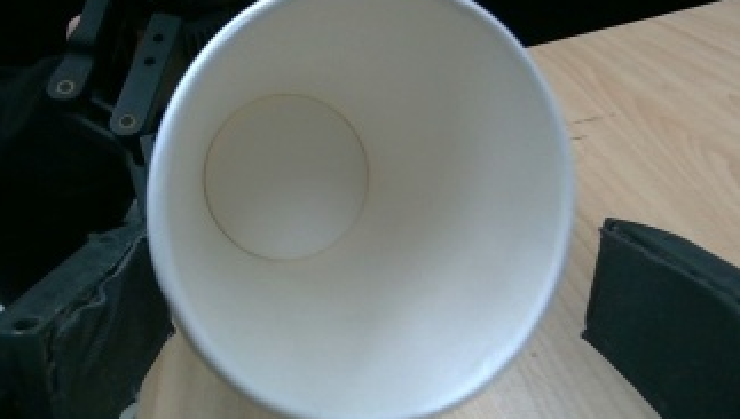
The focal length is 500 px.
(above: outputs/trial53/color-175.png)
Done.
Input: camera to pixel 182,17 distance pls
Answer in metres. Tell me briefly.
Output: The range from the camera to pixel 182,17 is 0.165 m.
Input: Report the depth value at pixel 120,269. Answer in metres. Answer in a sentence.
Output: From the viewpoint of this photo, pixel 120,269 is 0.070 m away.
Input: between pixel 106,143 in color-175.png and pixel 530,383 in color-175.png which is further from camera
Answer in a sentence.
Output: Between pixel 106,143 in color-175.png and pixel 530,383 in color-175.png, the greater distance from the camera belongs to pixel 530,383 in color-175.png.
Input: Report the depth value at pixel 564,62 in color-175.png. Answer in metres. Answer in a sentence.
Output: The range from the camera to pixel 564,62 in color-175.png is 0.461 m.
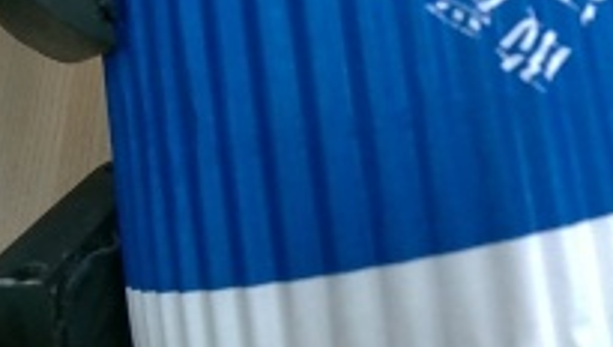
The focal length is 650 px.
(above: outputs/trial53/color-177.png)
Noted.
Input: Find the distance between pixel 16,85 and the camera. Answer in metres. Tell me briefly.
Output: The depth of pixel 16,85 is 0.192 m.
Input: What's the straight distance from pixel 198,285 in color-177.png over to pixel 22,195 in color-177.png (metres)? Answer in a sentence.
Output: The straight-line distance between pixel 198,285 in color-177.png and pixel 22,195 in color-177.png is 0.131 m.
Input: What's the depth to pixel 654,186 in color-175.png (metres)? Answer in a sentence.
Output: Seen from the camera, pixel 654,186 in color-175.png lies at a depth of 0.311 m.
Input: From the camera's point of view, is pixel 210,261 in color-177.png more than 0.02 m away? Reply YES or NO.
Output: YES.
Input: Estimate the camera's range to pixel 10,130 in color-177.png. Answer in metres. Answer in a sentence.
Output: The camera is separated from pixel 10,130 in color-177.png by 0.185 m.
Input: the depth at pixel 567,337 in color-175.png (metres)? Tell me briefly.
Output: The camera depth at pixel 567,337 in color-175.png is 0.238 m.
